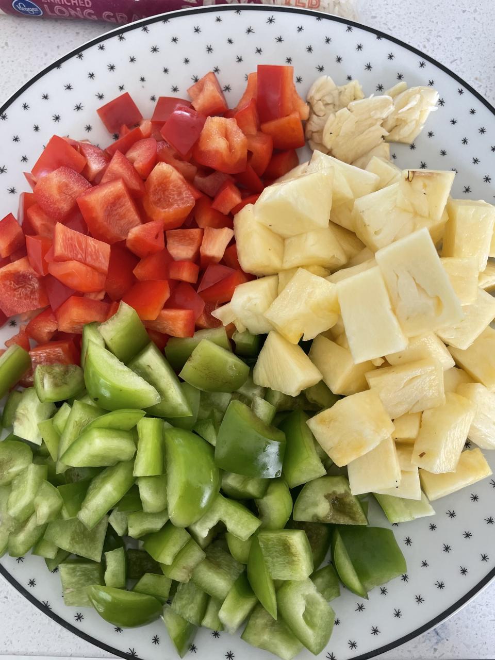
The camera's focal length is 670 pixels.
Looking at the picture, what's the actual width of the green bell pepper piece at [190, 476]? -> 20mm.
Would the red bell pepper piece at [109, 211] make it through a 50mm-wide passage? -> Yep.
how long is the green bell pepper piece at [190, 476] -> 35mm.
